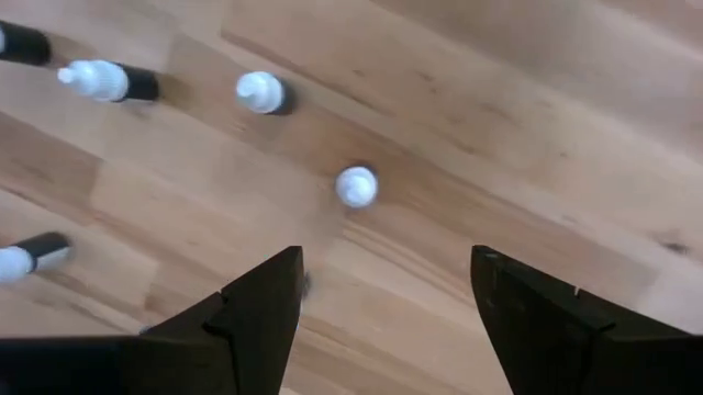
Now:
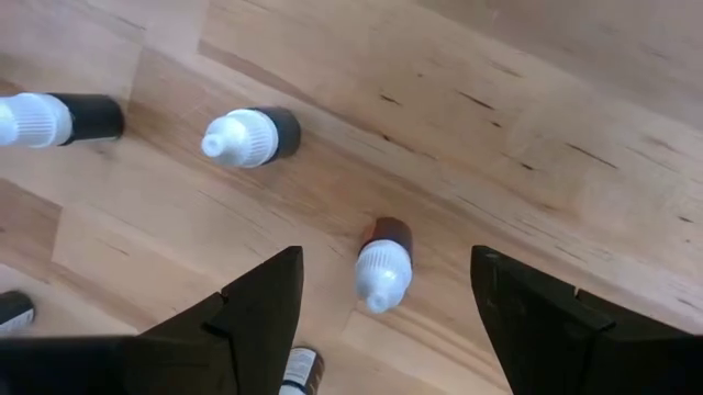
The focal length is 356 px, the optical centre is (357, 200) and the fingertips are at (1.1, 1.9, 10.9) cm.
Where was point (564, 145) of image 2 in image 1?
[483, 106]
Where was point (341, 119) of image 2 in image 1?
[324, 86]
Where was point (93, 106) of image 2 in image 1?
[140, 75]
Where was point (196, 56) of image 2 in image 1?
[218, 40]
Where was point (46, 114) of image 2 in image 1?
[115, 75]
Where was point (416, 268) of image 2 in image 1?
[382, 200]
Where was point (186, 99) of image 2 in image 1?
[209, 72]
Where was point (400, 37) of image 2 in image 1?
[368, 28]
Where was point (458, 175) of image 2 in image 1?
[409, 127]
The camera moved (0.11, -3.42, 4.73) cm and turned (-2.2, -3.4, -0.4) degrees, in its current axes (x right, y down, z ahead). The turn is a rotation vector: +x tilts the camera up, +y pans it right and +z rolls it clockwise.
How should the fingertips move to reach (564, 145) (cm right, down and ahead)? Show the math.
In image 1: (483, 106)
Lens distortion: small
With the camera's turn undone = (483, 106) rotated by (2.2, 3.4, 0.4) degrees = (510, 90)
Disparity in y = 90 - 145 = -55 px
Pixels from centre = 90 - 200 = -110 px
Depth = (focal length × move down - pixels from centre × move ahead) / disparity = (356 × (-3.42) - (-110) × 4.73) / (-55) = (-1217.52 - (-520.3)) / (-55) = -697.22 / (-55) = 12.7 cm
Right of the camera = (x - centre x) × depth / focal length = (564 - 357) × 12.7 / 356 = 7.4 cm
Down from the camera = (y - centre y) × depth / focal length = (145 - 200) × 12.7 / 356 = -2.0 cm
Offset = (right, down, depth) - fingertips = (7.4, -2.0, 12.7) - (1.1, 1.9, 10.9) = (6.3, -3.9, 1.8) cm
Would closing now pinch that exact spot? no
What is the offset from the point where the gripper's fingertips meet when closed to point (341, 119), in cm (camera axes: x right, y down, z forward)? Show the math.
In image 1: (324, 86)
Lens distortion: small
With the camera's turn undone = (324, 86) rotated by (2.2, 3.4, 0.4) degrees = (346, 71)
Disparity in y = 71 - 119 = -48 px
Pixels from centre = 71 - 200 = -129 px
Depth = (focal length × move down - pixels from centre × move ahead) / disparity = (356 × (-3.42) - (-129) × 4.73) / (-48) = (-1217.52 - (-610.17)) / (-48) = -607.35 / (-48) = 12.7 cm
Right of the camera = (x - centre x) × depth / focal length = (341 - 357) × 12.7 / 356 = -0.6 cm
Down from the camera = (y - centre y) × depth / focal length = (119 - 200) × 12.7 / 356 = -2.9 cm
Offset = (right, down, depth) - fingertips = (-0.6, -2.9, 12.7) - (1.1, 1.9, 10.9) = (-1.7, -4.8, 1.8) cm
Would closing now pinch that exact spot? no
